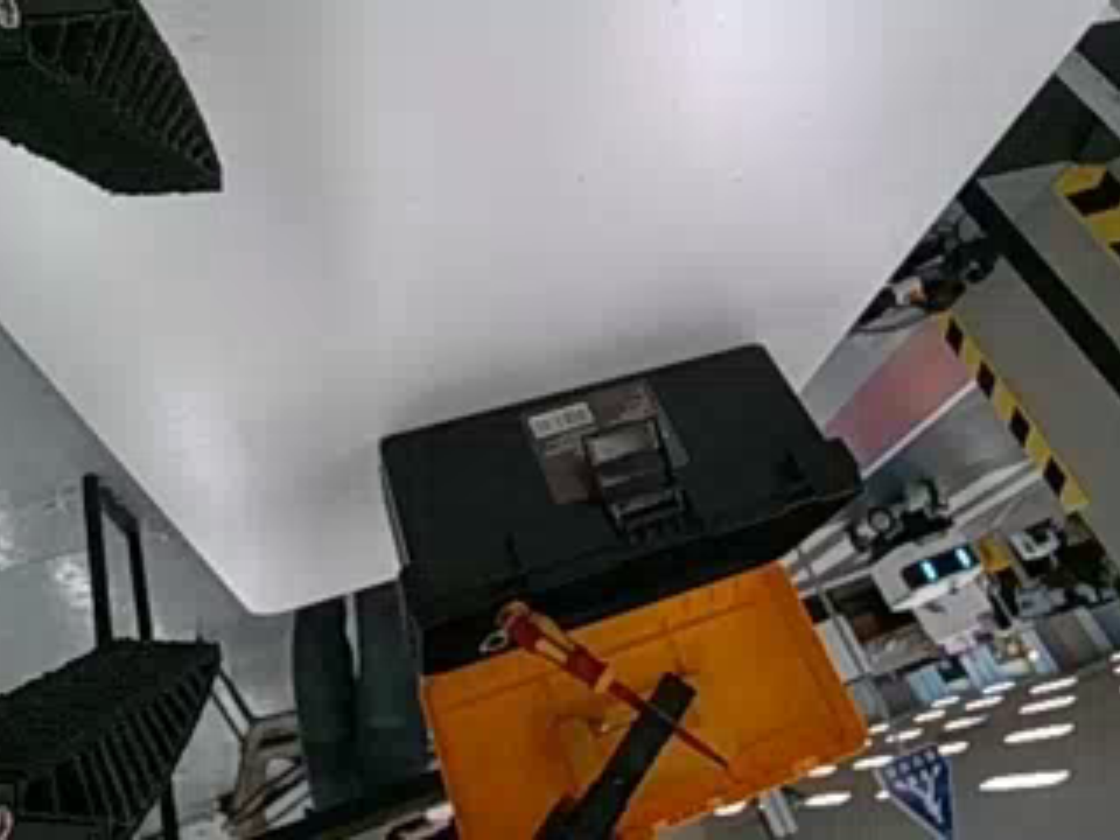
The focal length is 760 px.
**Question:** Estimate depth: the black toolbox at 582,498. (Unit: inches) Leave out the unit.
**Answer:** 21.4

